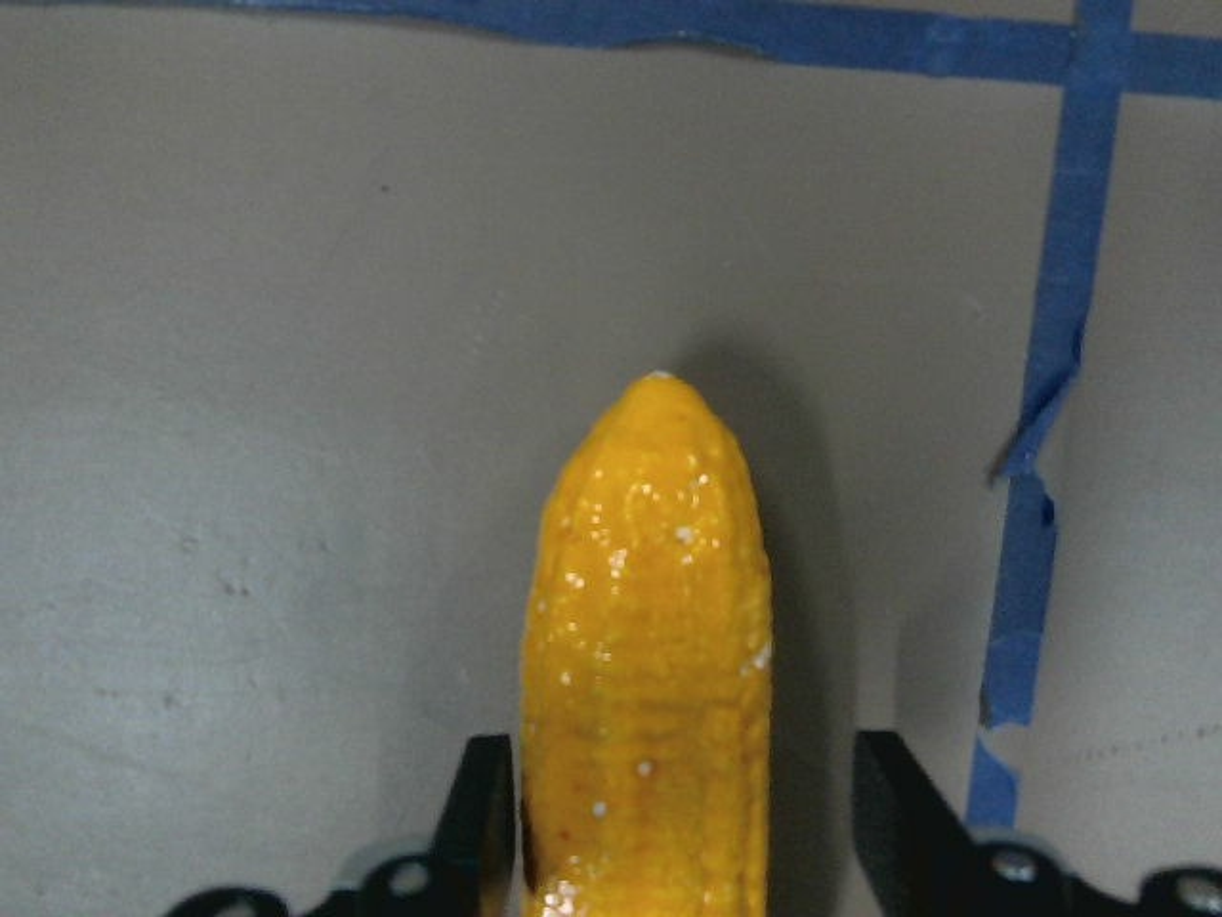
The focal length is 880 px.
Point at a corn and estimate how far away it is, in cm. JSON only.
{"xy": [646, 648], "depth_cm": 12.7}
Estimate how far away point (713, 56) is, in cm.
14.7
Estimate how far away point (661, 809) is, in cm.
12.9
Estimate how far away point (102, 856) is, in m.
0.168
